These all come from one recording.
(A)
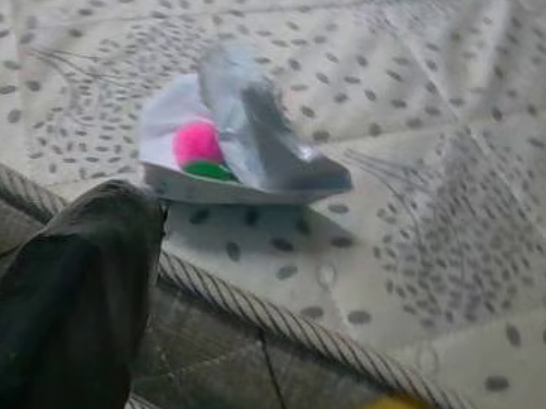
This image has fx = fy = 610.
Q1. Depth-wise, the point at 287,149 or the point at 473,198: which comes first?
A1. The point at 287,149

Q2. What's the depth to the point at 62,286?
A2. 3 in

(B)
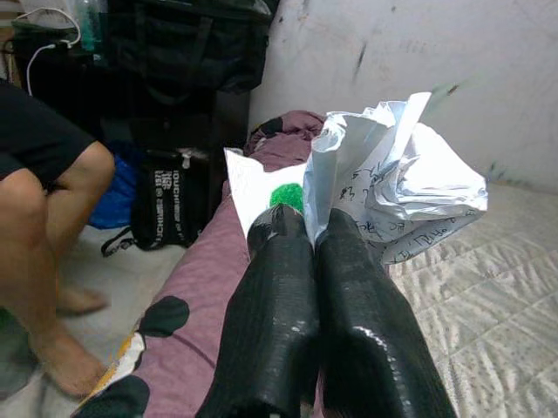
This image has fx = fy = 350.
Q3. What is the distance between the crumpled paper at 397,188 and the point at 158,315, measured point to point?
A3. 20 in

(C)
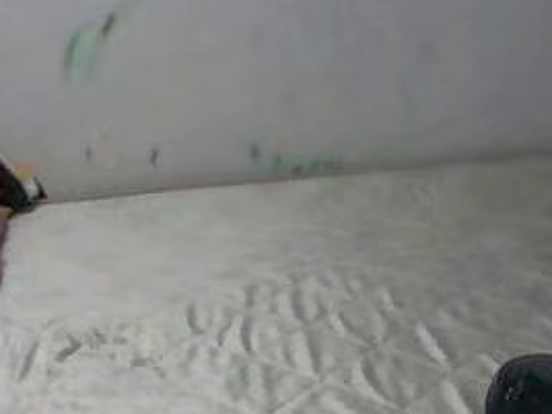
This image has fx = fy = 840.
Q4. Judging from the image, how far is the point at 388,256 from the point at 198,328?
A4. 12 in

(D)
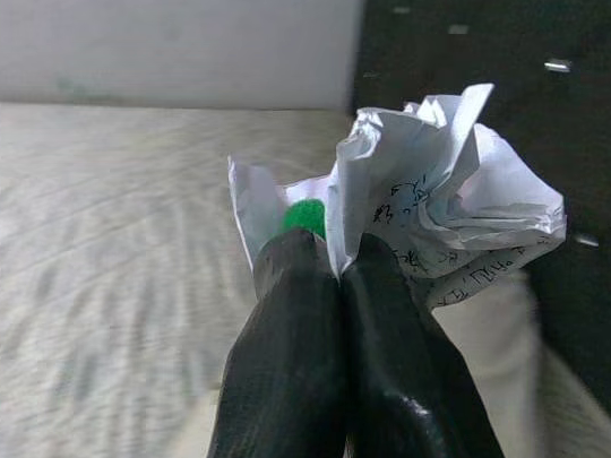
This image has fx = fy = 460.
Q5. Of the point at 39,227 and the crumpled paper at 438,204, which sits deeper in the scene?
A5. The point at 39,227

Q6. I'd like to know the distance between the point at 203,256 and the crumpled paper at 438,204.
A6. 27 in

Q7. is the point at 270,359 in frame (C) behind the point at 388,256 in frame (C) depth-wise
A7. No

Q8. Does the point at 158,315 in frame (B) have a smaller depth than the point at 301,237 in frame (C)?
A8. Yes

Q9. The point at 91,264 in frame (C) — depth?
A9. 47 in

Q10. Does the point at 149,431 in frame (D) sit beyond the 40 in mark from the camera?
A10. No

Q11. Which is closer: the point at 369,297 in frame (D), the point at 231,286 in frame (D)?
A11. The point at 369,297 in frame (D)

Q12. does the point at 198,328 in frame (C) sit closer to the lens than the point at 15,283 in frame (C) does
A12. Yes

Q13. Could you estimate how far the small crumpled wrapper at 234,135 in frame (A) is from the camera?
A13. 9 in

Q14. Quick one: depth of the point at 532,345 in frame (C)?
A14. 36 in

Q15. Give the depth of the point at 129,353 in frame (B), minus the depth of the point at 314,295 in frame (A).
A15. 10 in

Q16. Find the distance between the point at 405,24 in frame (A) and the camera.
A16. 13 in

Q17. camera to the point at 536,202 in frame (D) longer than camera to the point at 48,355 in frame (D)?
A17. No

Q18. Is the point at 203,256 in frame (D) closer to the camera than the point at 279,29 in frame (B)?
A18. Yes

